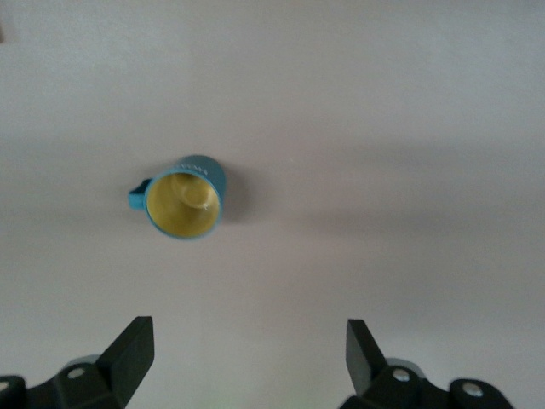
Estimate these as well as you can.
What vertical jog, in the end effector's frame, puts the fingertips in line with the cup located at (183, 207)?
A: 2.5 cm up B: 2.5 cm down
Answer: A
What lateral offset do the fingertips have to make up to be aligned with the cup located at (183, 207)?
A: 10.9 cm to the right B: 10.9 cm to the left
Answer: B
How far must you still advance to be level with the cup located at (183, 207)?
A: 28.6 cm B: 9.8 cm C: 16.8 cm D: 48.9 cm
Answer: A
